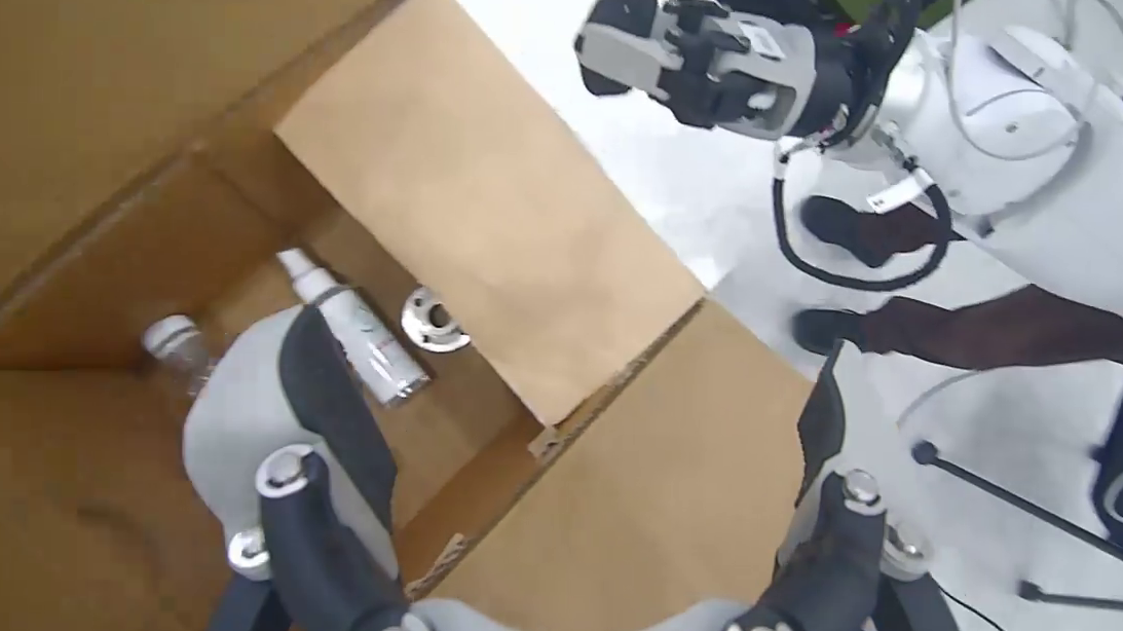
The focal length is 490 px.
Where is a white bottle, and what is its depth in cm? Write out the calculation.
Pixel: (377, 356)
Opposite edges: (285, 250), (410, 396)
Apparent size = sqrt((410 - 285)**2 + (396 - 250)**2) = 192 px
Real size ~ 14.0 cm
Distance = focal length * real size / apparent size = 490 * 14.0 / 192 = 35.7 cm
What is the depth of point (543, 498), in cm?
24.0
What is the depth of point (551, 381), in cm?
27.7
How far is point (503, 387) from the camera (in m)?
0.404
